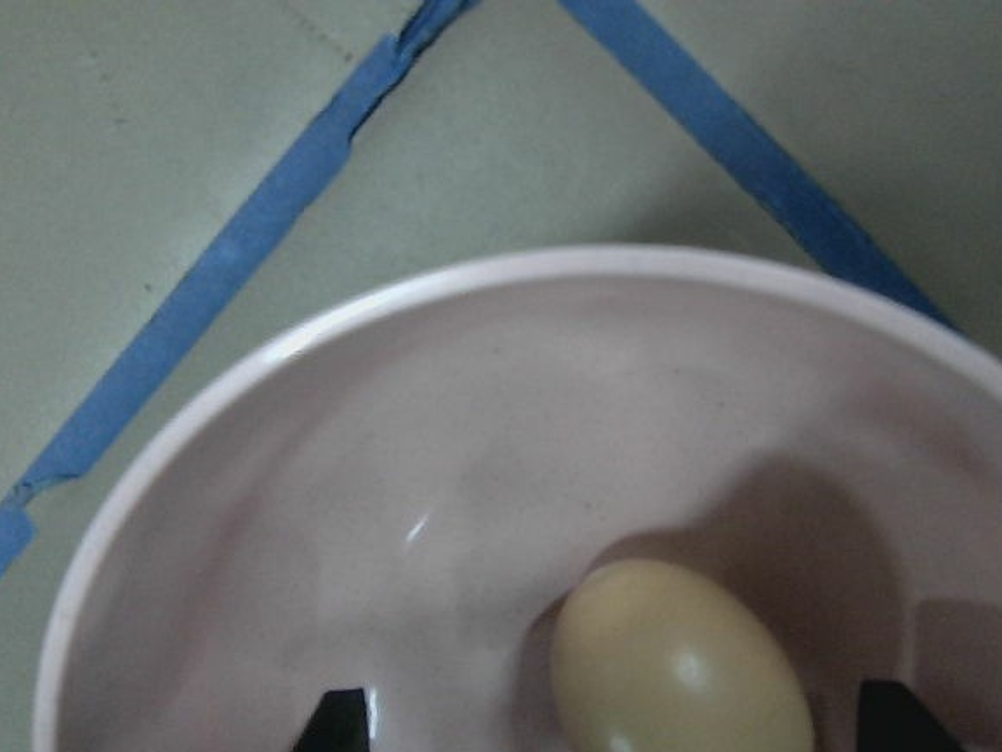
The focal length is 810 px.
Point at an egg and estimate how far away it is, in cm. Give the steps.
Pixel: (681, 702)
Edge pixels: (554, 696), (803, 696)
Size in the image = 803 − 554 = 249 px
Physical size ≈ 4.5 cm
Distance = focal length × physical size / size in the image = 810 × 4.5 / 249 = 14.6 cm
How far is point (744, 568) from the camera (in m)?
0.161
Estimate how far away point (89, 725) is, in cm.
11.0
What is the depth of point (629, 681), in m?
0.140
